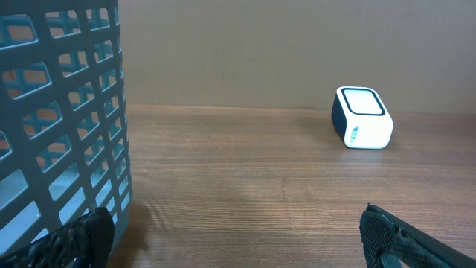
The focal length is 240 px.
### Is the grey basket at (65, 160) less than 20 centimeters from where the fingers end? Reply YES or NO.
YES

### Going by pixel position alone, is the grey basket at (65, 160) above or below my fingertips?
above

